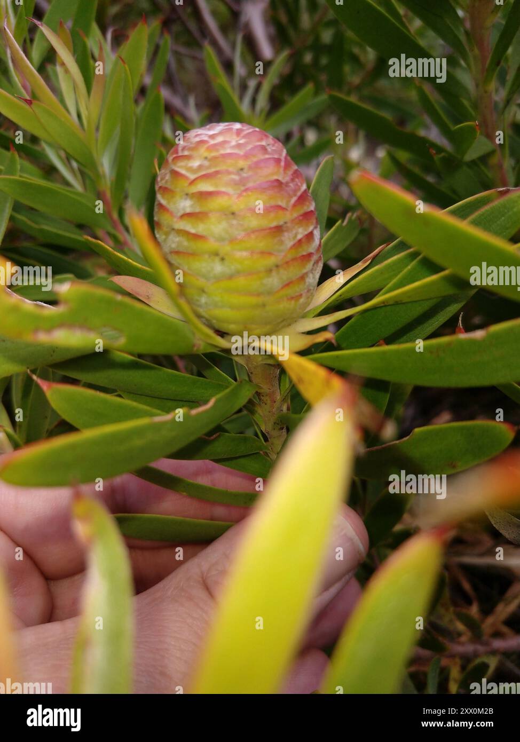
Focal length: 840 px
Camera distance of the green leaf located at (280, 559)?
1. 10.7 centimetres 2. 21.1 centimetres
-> 1
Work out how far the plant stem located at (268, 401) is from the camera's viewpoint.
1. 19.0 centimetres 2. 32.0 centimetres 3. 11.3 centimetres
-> 1
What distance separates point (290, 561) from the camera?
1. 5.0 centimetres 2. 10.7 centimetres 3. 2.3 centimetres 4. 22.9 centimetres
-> 2
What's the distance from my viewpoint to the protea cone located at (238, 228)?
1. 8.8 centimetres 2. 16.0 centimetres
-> 2
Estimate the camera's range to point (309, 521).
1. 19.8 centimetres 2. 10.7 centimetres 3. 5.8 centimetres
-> 2
